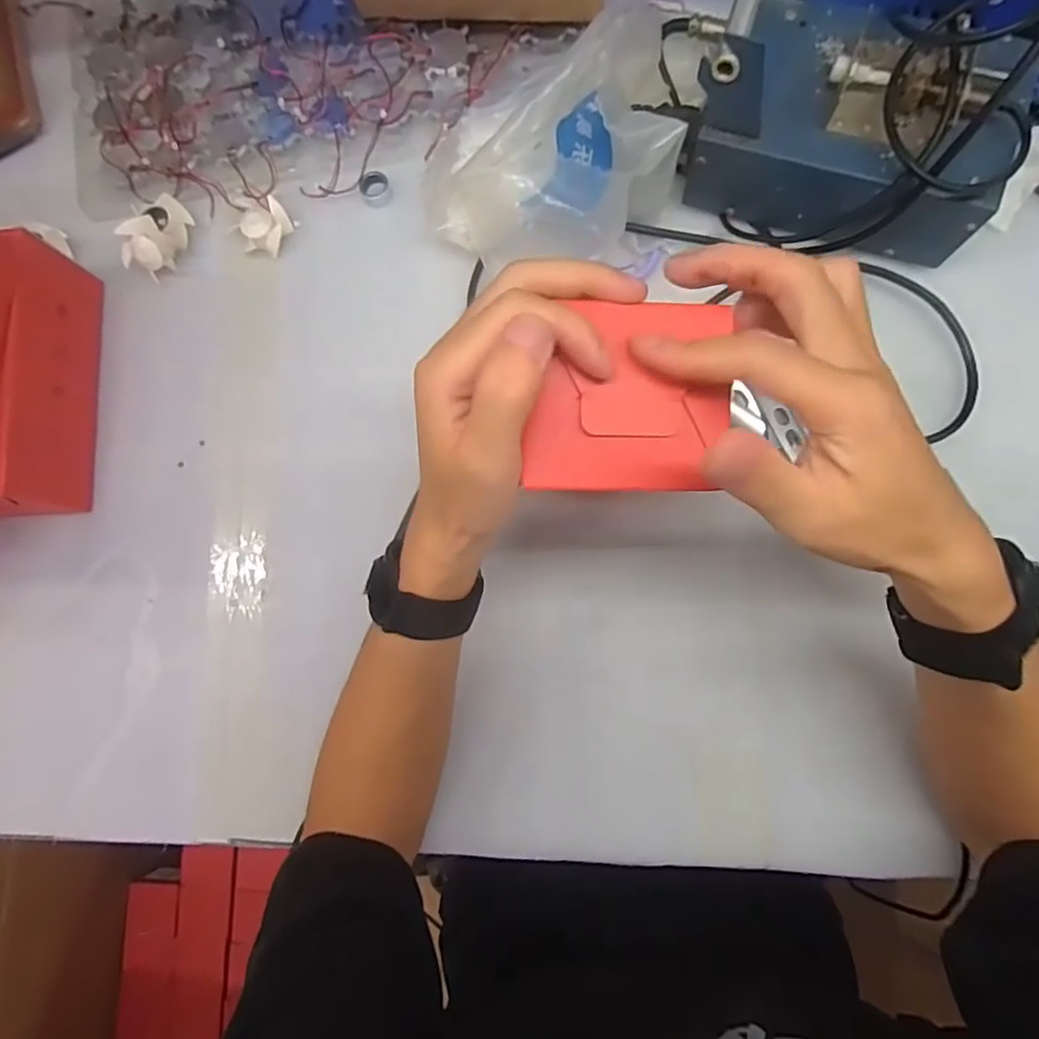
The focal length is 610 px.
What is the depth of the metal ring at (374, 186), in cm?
46.5
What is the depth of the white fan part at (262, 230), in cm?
46.4
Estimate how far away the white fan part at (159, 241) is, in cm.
46.3
